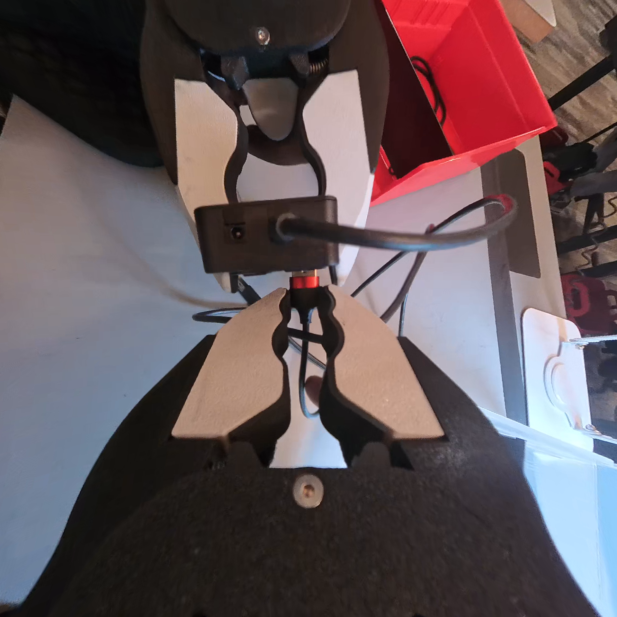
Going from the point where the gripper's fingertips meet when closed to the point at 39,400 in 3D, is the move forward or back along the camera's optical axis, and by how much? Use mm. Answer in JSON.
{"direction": "forward", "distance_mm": 34}

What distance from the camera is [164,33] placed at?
0.10 metres

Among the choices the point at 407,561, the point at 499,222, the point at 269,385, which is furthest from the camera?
the point at 499,222

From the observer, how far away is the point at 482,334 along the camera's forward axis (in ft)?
1.21

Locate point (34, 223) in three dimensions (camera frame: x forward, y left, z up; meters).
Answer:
(0.193, 0.204, 0.064)

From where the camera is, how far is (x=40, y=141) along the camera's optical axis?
20.3cm

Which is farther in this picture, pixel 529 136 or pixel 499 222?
pixel 529 136

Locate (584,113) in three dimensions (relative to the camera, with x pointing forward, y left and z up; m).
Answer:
(2.595, -2.769, 1.954)

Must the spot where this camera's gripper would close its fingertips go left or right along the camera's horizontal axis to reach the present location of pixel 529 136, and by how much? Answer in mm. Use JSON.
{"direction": "right", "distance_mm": 286}

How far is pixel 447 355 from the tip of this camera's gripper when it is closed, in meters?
0.27

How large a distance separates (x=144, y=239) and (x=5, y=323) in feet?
0.35

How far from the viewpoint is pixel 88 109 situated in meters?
0.20

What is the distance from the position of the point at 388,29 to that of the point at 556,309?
0.49 m

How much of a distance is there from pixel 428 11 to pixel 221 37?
0.41 meters

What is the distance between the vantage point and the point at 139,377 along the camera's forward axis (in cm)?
20.3

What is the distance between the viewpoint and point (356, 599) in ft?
0.12

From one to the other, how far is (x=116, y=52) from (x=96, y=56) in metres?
0.02

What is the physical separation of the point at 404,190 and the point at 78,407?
0.36 metres

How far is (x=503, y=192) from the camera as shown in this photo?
45.2 centimetres

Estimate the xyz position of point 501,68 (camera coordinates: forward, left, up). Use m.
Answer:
(0.350, -0.262, 0.325)

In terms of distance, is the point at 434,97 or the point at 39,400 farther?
the point at 434,97

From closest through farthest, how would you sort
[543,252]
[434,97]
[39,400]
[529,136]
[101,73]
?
[39,400] < [101,73] < [529,136] < [434,97] < [543,252]

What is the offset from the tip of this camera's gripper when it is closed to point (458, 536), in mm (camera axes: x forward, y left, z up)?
(-100, -26, -47)

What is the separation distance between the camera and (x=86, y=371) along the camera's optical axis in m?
0.19

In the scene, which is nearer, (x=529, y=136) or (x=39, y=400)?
(x=39, y=400)

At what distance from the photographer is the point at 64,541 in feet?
0.15

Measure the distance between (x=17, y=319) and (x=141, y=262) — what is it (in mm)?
87
